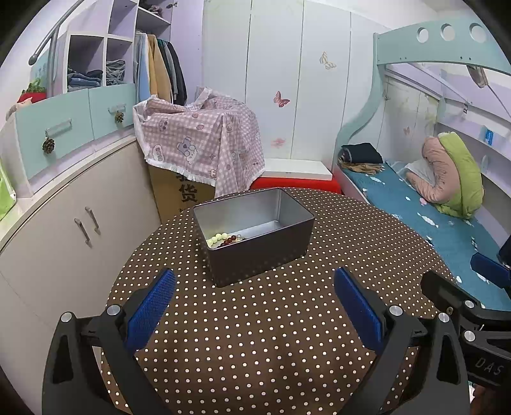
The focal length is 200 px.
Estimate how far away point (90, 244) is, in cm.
52.8
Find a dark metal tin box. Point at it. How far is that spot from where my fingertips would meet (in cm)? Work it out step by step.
Where the fingertips would meet: pixel (256, 266), depth ≈ 13.1 cm
Dark metal tin box: pixel (270, 214), depth ≈ 33.6 cm
Forward = object depth - fingertip depth = 33.6 - 13.1 = 20.5 cm
Right of the fingertips ≈ 2.4 cm
Down from the fingertips ≈ -3.6 cm
Total distance = sqrt(forward^2 + right^2 + down^2) = sqrt(20.5^2 + 2.4^2 + (-3.6)^2) = 21.0 cm
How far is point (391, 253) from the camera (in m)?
0.28
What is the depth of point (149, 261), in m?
0.26
